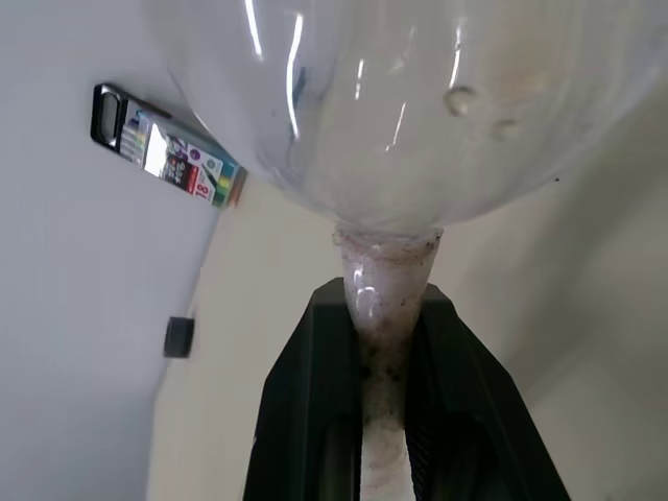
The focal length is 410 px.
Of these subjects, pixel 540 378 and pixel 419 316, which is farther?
pixel 540 378

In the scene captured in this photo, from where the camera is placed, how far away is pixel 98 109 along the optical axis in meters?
0.502

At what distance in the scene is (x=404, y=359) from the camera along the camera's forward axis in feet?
0.238

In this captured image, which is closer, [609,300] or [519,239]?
[609,300]

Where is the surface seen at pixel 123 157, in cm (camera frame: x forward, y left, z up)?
(53.5, 26.9, 12.4)

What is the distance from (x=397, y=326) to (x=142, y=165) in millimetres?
534

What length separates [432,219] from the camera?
62 millimetres

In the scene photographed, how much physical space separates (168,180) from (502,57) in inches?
20.63

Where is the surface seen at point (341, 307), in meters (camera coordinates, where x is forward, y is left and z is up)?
(0.073, -0.002, -0.010)

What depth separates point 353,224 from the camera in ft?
0.213

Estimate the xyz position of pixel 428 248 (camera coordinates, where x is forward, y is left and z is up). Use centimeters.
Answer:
(6.4, -1.5, 0.0)

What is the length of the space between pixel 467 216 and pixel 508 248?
0.062m

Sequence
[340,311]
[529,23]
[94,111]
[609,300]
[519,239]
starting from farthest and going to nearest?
[94,111] > [519,239] > [609,300] > [340,311] > [529,23]

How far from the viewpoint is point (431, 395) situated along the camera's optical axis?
6.2 centimetres

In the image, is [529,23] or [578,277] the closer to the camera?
[529,23]

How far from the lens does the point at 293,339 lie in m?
0.069

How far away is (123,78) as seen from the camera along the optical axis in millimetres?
499

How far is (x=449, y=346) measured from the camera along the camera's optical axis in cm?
6.7

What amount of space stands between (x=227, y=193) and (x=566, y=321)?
1.502ft

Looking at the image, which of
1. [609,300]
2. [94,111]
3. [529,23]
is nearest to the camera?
[529,23]

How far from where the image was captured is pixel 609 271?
3.67 inches

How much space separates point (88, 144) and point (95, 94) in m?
0.083
